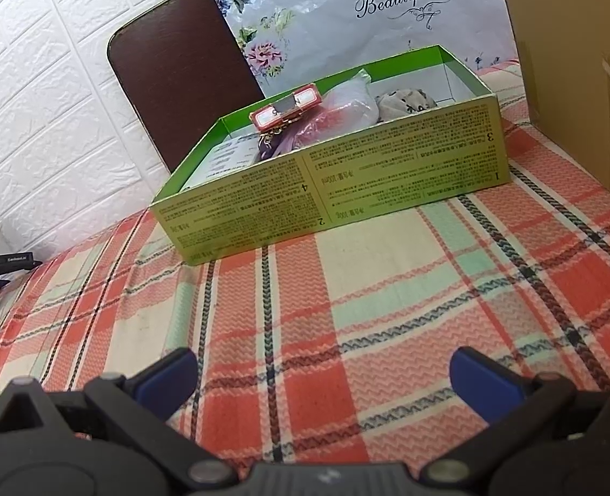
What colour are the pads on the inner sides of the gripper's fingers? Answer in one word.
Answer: Blue
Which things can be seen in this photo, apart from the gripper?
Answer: Open box with items inside, plaid tablecloth, dark brown panel, cardboard, floral sheet, brick-patterned wall
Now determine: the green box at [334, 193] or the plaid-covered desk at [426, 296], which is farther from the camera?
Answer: green box
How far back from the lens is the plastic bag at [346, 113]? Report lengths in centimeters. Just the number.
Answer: 29.7
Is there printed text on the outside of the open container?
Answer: Yes, its outer side is covered in printed text.
